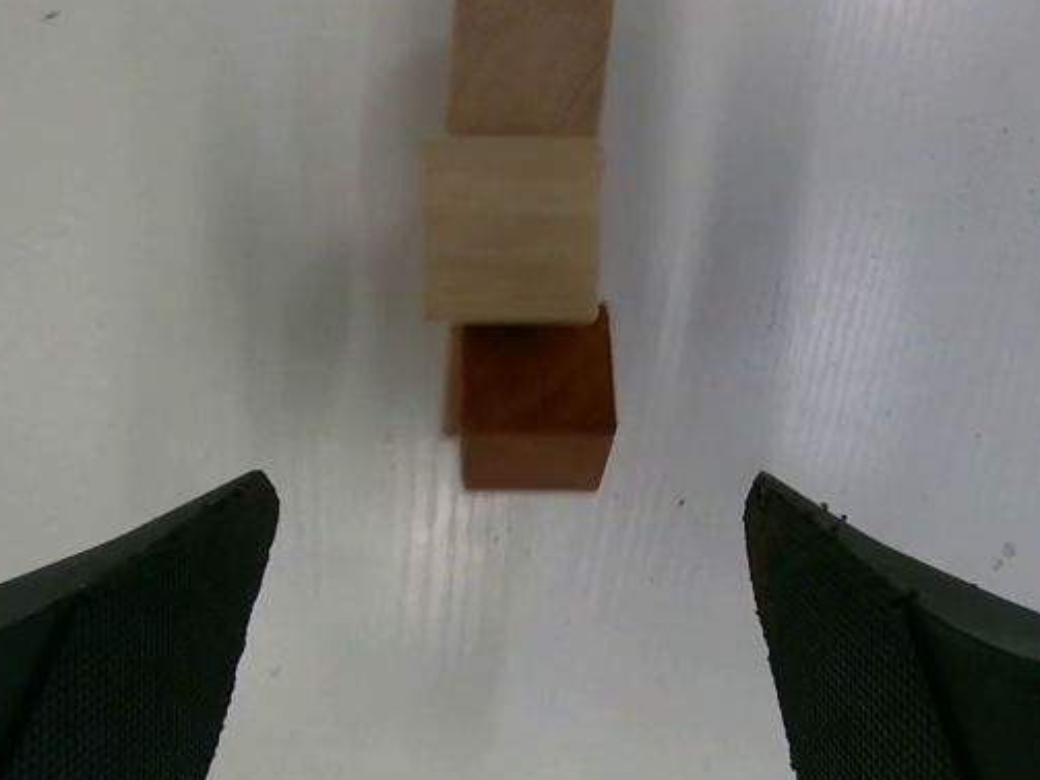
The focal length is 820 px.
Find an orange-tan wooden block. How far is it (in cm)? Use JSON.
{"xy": [532, 50], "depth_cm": 15.3}
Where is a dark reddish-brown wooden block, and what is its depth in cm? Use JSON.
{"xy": [534, 402], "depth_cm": 15.4}
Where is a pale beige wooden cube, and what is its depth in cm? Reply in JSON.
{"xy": [513, 228], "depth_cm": 13.2}
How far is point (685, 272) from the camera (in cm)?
20.8
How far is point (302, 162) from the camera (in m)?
0.197
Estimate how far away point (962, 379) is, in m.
0.220
